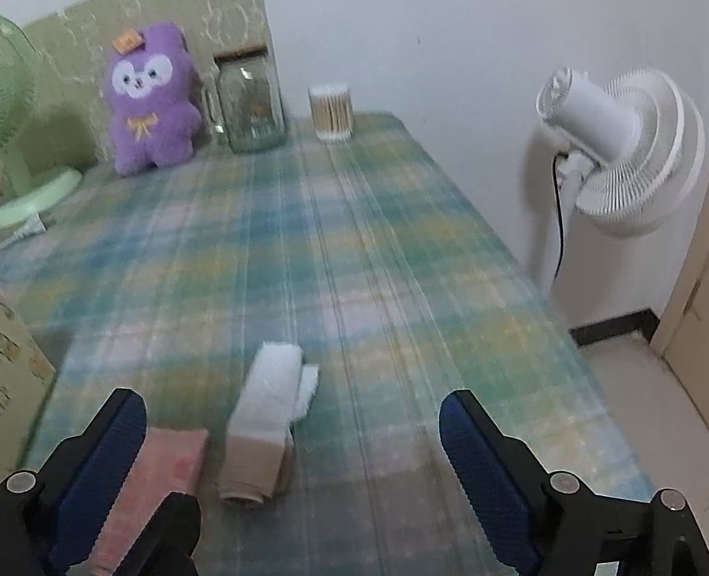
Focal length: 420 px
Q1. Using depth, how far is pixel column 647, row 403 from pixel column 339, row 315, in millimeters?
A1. ~1148 millimeters

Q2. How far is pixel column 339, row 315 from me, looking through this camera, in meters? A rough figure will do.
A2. ~0.28 meters

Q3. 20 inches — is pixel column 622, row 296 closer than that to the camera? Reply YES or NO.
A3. NO

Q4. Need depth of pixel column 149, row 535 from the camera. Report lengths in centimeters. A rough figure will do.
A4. ~8 centimeters

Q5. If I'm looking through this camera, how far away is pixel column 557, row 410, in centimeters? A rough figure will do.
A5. ~21 centimeters

